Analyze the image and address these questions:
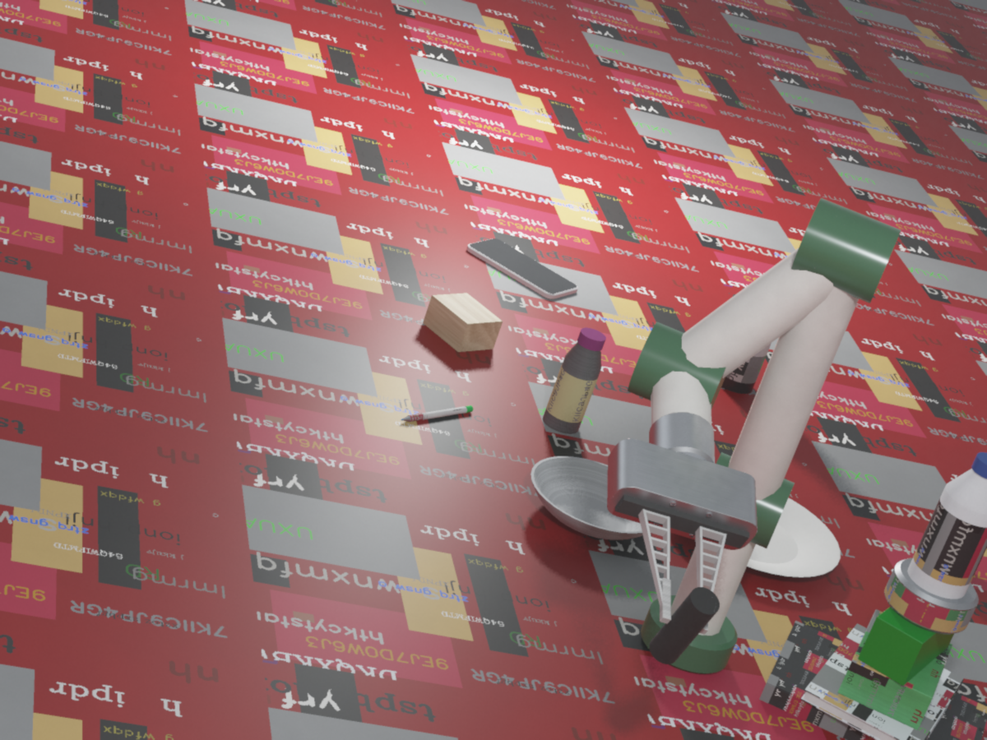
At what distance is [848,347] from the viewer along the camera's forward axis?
3.086 m

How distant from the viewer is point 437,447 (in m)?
2.449

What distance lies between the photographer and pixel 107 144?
2.914 metres

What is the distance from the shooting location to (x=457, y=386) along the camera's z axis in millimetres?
2601

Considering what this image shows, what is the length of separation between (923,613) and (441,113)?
149.5 centimetres

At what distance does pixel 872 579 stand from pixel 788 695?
0.349 metres

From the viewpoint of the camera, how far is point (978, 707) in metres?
2.268

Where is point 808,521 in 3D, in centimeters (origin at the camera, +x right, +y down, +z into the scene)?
(35.1, 16.9, 253.7)

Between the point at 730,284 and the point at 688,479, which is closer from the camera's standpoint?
the point at 688,479

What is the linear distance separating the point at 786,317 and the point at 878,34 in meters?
2.855

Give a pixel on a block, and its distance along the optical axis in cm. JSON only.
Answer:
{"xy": [462, 322], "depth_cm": 267.3}

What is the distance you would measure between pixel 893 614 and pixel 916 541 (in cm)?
46.1

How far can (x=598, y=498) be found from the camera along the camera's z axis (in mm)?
2448

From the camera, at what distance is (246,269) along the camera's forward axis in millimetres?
2706

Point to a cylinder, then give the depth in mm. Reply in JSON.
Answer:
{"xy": [684, 625], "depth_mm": 1846}

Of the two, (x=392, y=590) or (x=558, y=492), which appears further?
(x=558, y=492)

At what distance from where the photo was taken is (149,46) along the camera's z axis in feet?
10.785

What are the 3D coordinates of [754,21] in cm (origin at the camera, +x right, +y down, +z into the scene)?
(51.5, -68.7, 449.2)

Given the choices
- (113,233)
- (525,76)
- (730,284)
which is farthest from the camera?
(525,76)
